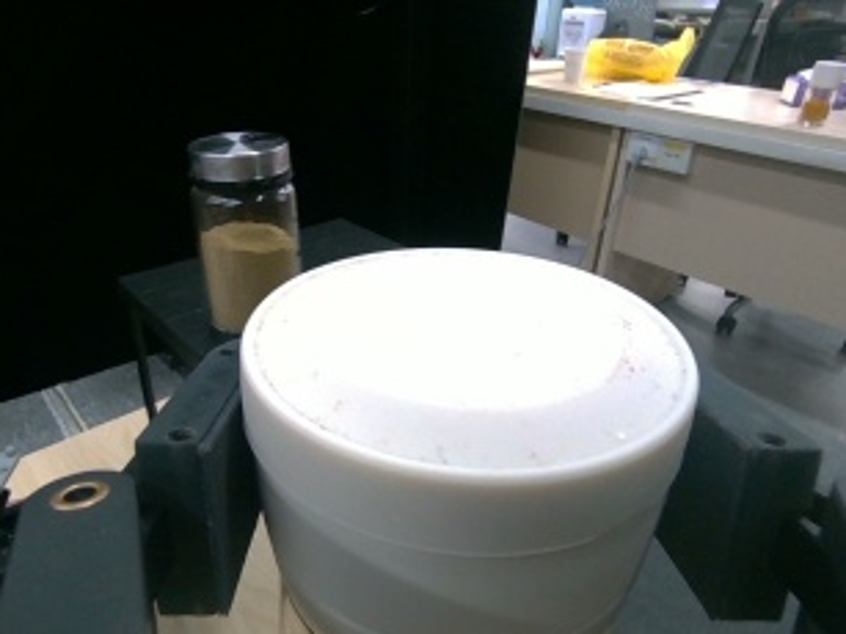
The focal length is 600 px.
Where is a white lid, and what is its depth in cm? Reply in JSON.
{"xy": [456, 359], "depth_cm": 7.3}
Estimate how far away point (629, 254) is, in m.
1.875
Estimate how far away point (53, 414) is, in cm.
160.1
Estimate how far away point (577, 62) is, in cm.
194.4
